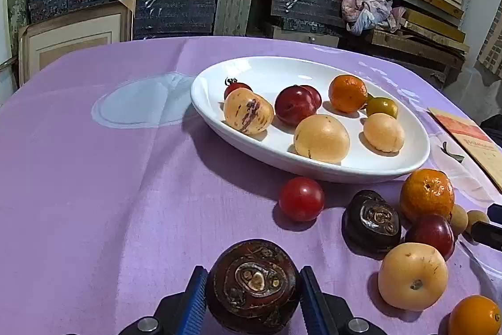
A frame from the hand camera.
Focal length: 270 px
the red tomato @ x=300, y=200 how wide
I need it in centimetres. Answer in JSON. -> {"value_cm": 3.0}
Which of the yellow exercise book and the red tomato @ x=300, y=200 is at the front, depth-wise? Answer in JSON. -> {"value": "red tomato"}
